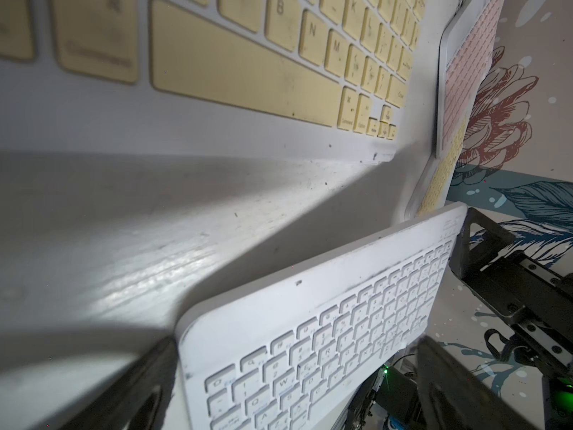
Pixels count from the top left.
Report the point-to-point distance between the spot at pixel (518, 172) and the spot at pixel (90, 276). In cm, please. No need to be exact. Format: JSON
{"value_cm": 68}
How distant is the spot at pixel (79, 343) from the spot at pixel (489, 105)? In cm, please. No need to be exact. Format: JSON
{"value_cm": 69}
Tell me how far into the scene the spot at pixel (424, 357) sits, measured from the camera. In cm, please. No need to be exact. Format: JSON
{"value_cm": 9}
